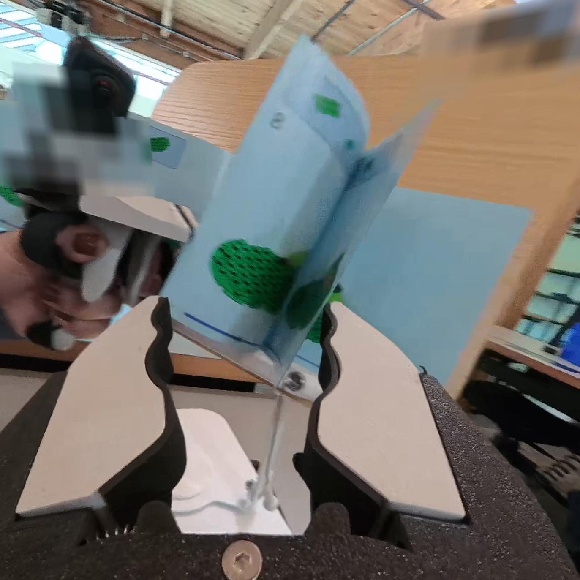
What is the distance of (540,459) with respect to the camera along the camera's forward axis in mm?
2106

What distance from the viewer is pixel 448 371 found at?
0.196 m

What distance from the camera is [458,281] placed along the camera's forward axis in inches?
8.30

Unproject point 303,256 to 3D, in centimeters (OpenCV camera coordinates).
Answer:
(0.5, -1.4, 16.1)

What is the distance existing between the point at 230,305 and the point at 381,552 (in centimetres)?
11.6

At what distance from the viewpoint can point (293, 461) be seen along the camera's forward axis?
37.2cm

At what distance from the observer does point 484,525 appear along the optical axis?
59 millimetres

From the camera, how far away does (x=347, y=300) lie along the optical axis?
0.226 metres

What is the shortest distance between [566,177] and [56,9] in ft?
20.653

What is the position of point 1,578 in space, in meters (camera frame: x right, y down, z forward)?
(-0.043, 0.043, 0.040)

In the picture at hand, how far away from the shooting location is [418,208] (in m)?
0.228

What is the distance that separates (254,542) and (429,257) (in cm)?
20.0

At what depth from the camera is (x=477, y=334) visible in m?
0.196

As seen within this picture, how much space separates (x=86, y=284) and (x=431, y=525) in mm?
175

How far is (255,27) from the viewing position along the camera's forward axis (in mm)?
5037

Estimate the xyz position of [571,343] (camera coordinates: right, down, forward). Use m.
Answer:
(1.179, 0.244, 1.607)

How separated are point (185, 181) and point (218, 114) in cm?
6.7
